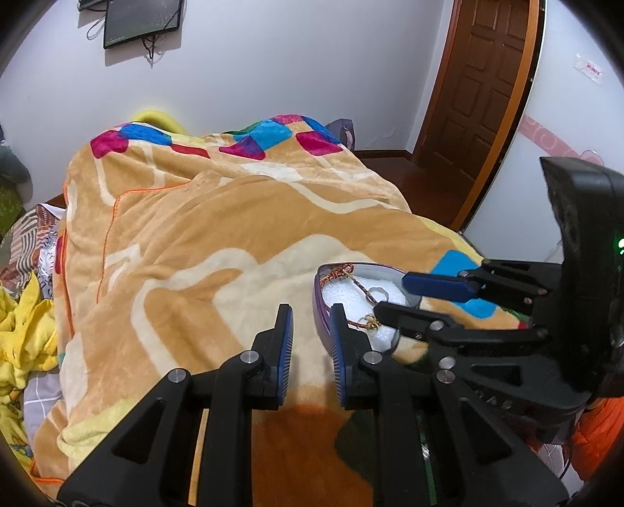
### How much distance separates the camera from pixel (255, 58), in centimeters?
Depth: 95.9 centimeters.

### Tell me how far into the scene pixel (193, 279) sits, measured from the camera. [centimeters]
Roughly 21.6 centimeters from the viewpoint.

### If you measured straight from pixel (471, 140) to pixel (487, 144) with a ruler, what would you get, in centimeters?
15.0 centimeters

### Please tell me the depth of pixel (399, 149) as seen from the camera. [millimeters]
Roughly 2013 millimeters.

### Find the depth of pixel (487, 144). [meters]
It's roughly 1.272 meters from the lens.

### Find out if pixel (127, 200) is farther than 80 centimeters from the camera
no

